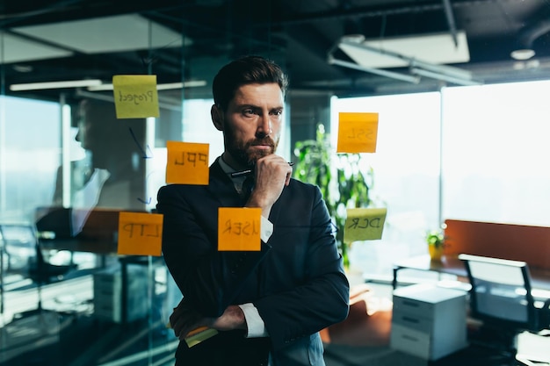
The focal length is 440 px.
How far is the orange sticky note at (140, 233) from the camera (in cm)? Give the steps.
Edges: (118, 233), (162, 233)
Actual size ≈ 13.8 cm
Size in the image = 162 - 118 = 44 px
Distance = focal length · actual size / size in the image = 440 · 13.8 / 44 = 138.0 cm
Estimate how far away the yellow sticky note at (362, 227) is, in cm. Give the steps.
Edges: (344, 225), (384, 225)
Actual size ≈ 12.9 cm
Size in the image = 384 - 344 = 40 px
Distance = focal length · actual size / size in the image = 440 · 12.9 / 40 = 141.9 cm
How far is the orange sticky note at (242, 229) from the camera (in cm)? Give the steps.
Edges: (239, 207), (239, 251)
Actual size ≈ 10.1 cm
Size in the image = 251 - 207 = 44 px
Distance = focal length · actual size / size in the image = 440 · 10.1 / 44 = 101.0 cm
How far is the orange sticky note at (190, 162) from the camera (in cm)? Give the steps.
Edges: (187, 142), (187, 184)
Actual size ≈ 11.8 cm
Size in the image = 184 - 142 = 42 px
Distance = focal length · actual size / size in the image = 440 · 11.8 / 42 = 123.6 cm
